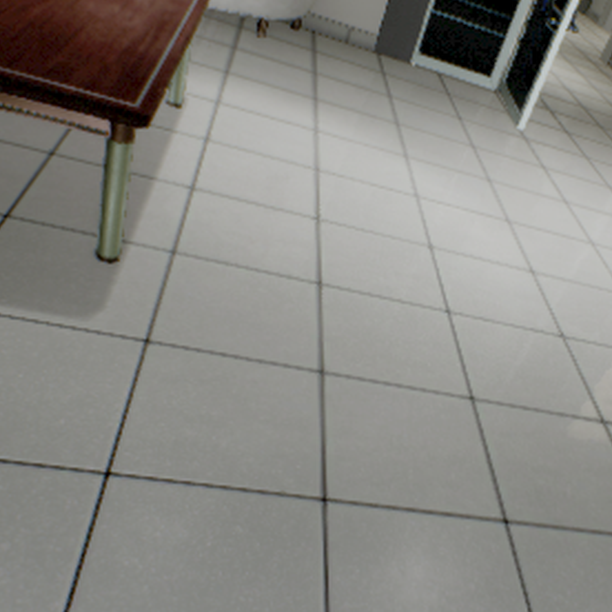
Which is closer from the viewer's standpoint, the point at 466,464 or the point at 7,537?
the point at 7,537

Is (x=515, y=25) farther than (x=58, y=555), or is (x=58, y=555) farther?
(x=515, y=25)

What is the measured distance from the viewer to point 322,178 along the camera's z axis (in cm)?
336

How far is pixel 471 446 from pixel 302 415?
0.51m

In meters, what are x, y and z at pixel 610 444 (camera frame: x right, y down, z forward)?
(1.02, 0.47, 2.21)

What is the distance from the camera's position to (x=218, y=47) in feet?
14.8

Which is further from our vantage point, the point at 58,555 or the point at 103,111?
the point at 103,111

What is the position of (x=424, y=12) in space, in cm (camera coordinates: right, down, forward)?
(93, -221, 539)

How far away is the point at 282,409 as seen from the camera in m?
2.01

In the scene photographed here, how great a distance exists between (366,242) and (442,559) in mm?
1547

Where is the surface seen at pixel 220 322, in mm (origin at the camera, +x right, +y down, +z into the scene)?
(-239, 58, 2274)

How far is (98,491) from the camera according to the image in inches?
65.6

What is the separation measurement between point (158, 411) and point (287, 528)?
469mm

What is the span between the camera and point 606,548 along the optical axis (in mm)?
1820

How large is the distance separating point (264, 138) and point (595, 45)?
8.01 m

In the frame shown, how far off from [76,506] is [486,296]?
70.5 inches

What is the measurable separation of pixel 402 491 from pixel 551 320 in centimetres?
130

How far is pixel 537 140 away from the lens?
4.90 metres

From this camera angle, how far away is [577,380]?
8.14 feet

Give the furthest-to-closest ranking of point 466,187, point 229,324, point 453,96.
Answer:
point 453,96 → point 466,187 → point 229,324

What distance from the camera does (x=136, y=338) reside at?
2126 millimetres

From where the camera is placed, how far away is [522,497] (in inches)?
75.5

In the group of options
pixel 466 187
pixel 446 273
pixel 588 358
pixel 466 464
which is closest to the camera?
pixel 466 464
